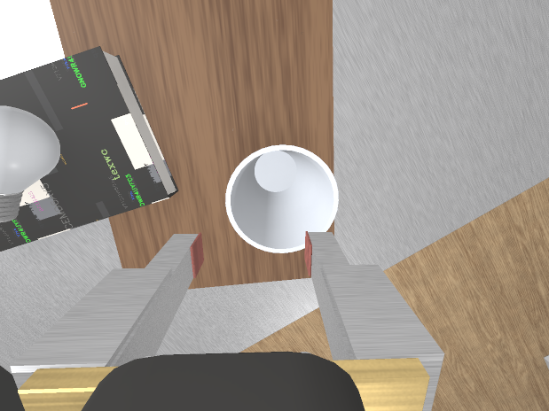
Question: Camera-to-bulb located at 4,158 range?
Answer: 17.0 cm

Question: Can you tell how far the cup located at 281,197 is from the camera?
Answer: 24.5 cm

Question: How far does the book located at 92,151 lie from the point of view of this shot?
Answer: 21.9 cm

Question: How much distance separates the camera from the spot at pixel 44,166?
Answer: 19.1 cm

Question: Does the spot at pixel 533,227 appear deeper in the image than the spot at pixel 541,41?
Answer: yes

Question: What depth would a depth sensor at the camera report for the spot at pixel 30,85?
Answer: 20.2 cm

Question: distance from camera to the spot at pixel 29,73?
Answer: 19.9 cm

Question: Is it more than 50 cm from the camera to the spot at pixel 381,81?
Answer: no

